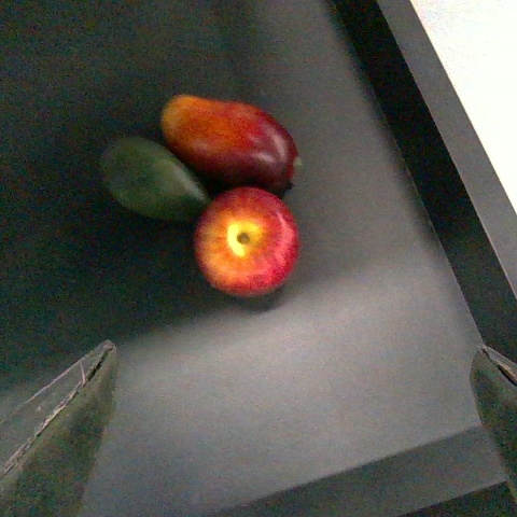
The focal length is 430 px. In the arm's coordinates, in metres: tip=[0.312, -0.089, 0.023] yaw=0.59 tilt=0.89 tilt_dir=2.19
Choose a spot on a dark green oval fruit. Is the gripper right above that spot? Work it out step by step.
Dark green oval fruit: at (149, 182)
Where the gripper would land: (275, 407)
Error right in the image ≈ -0.096 m
Error up in the image ≈ 0.155 m
Image right, in the arm's axes = (cos(yaw), sin(yaw)) = (cos(0.59), sin(0.59)) = (0.831, 0.556)
Image up, in the arm's axes = (-sin(yaw), cos(yaw)) = (-0.556, 0.831)
Move = error right * image right + error up * image up = -0.096 * (0.831, 0.556) + 0.155 * (-0.556, 0.831) = (-0.166, 0.075) m
Goal = tip + move = (0.312, -0.089) + (-0.166, 0.075) = (0.146, -0.014) m
Length of the move = sqrt((-0.166)^2 + 0.075^2) = 0.182 m
Lined up (within 0.02 m)? 0.182 >= 0.02, so no
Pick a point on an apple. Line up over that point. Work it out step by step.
Apple: at (245, 236)
Where the gripper would land: (275, 407)
Error right in the image ≈ -0.023 m
Error up in the image ≈ 0.107 m
Image right, in the arm's axes = (cos(yaw), sin(yaw)) = (cos(0.59), sin(0.59)) = (0.831, 0.556)
Image up, in the arm's axes = (-sin(yaw), cos(yaw)) = (-0.556, 0.831)
Move = error right * image right + error up * image up = -0.023 * (0.831, 0.556) + 0.107 * (-0.556, 0.831) = (-0.079, 0.076) m
Goal = tip + move = (0.312, -0.089) + (-0.079, 0.076) = (0.233, -0.013) m
Length of the move = sqrt((-0.079)^2 + 0.076^2) = 0.110 m
Already lined up (within 0.02 m)? 0.110 >= 0.02, so no
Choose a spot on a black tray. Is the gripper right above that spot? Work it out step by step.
Black tray: at (248, 403)
Where the gripper would land: (275, 407)
Error right in the image ≈ -0.021 m
Error up in the image ≈ 0.002 m
Image right, in the arm's axes = (cos(yaw), sin(yaw)) = (cos(0.59), sin(0.59)) = (0.831, 0.556)
Image up, in the arm's axes = (-sin(yaw), cos(yaw)) = (-0.556, 0.831)
Move = error right * image right + error up * image up = -0.021 * (0.831, 0.556) + 0.002 * (-0.556, 0.831) = (-0.019, -0.010) m
Goal = tip + move = (0.312, -0.089) + (-0.019, -0.010) = (0.293, -0.099) m
Length of the move = sqrt((-0.019)^2 + (-0.010)^2) = 0.021 m
Lined up (within 0.02 m)? 0.021 >= 0.02, so no
